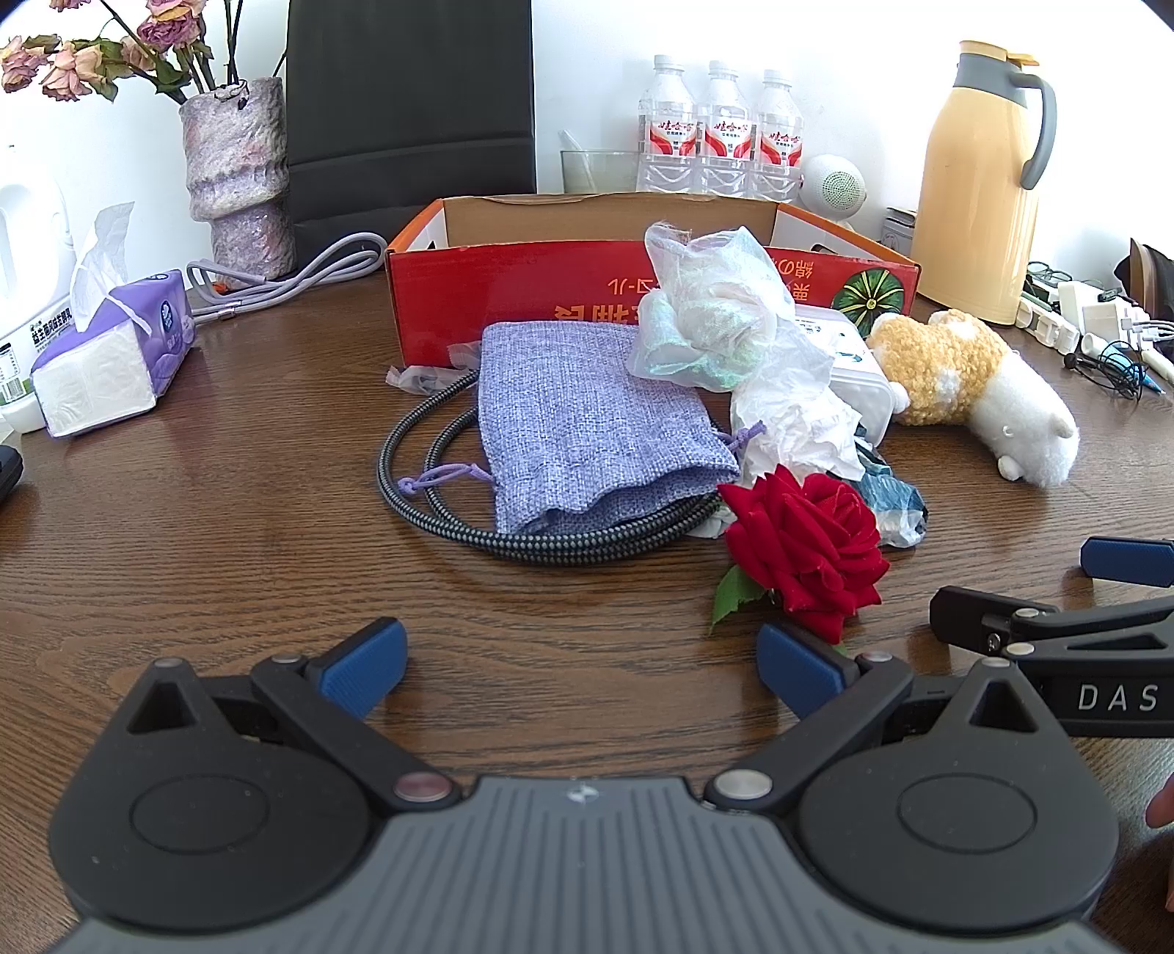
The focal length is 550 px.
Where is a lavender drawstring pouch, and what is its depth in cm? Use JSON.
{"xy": [588, 445], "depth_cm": 19.5}
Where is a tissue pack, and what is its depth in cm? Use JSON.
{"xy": [140, 316], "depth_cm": 25.7}
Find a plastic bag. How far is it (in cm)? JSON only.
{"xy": [719, 303], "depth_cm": 20.2}
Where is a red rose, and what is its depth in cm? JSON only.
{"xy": [805, 541], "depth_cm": 14.2}
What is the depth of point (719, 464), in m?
0.176
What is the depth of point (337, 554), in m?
0.188
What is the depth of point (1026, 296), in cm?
46.3
